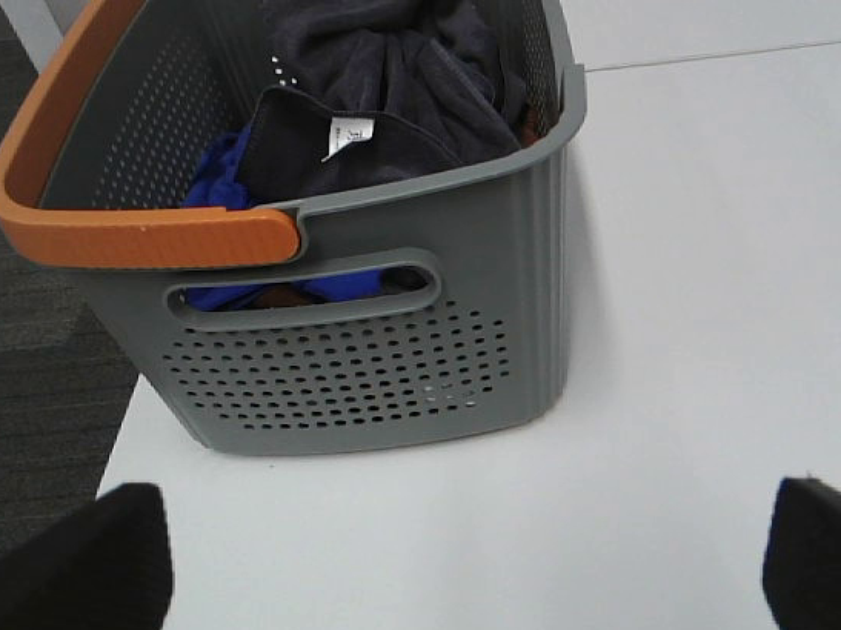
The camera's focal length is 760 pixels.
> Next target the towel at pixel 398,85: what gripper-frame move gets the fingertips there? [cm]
left by 4.1, up by 4.8, forward by 44.4
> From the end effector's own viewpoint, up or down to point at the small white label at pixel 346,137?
up
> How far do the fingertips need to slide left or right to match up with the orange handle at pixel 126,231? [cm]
left by 12.8
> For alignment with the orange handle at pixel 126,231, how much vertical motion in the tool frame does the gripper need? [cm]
up by 0.6
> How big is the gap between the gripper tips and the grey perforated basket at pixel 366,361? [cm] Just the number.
25.7
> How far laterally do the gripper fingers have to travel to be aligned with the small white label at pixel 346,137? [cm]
left by 6.7
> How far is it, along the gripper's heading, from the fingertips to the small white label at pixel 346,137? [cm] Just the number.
36.0
